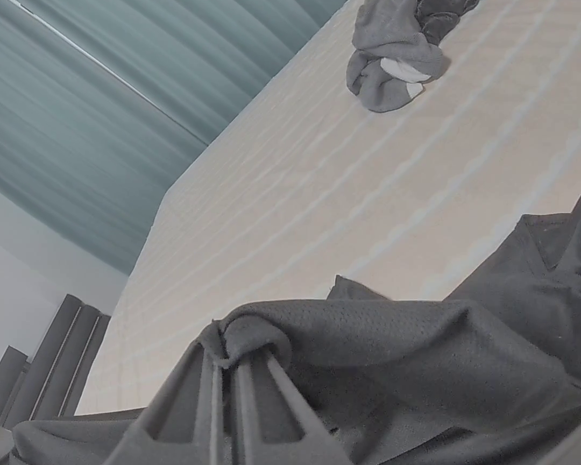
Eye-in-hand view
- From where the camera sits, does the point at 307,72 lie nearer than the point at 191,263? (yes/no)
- no
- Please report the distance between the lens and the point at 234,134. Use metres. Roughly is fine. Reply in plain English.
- The image puts the point at 234,134 at a depth of 1.12 m.
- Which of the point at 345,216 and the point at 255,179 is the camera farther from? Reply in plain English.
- Seen from the camera, of the point at 345,216 and the point at 255,179 the further one is the point at 255,179.
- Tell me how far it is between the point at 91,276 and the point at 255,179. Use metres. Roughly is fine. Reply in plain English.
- The point at 255,179 lies at a distance from the point at 91,276 of about 2.27 m.
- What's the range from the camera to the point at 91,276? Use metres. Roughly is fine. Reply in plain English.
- The point at 91,276 appears at a camera distance of 2.10 m.
